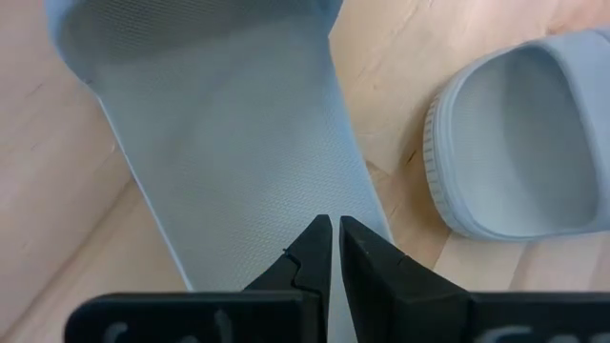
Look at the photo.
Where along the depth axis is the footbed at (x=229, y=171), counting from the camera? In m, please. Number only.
0.164
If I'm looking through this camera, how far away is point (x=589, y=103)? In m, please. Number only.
0.135
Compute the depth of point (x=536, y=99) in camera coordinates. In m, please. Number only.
0.154
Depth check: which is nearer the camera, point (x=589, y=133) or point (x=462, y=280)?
point (x=589, y=133)
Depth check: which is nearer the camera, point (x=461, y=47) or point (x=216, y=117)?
point (x=216, y=117)
